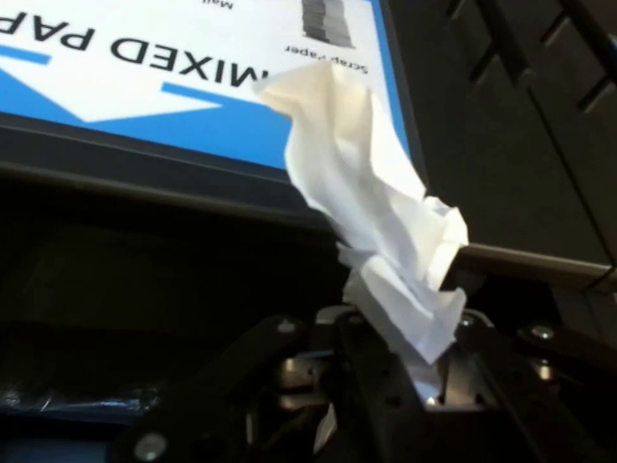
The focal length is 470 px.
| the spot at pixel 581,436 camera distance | 3.1 inches |
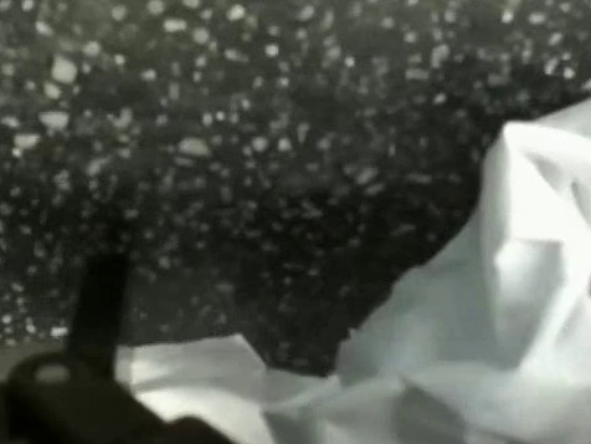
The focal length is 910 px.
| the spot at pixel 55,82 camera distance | 5.2 inches |
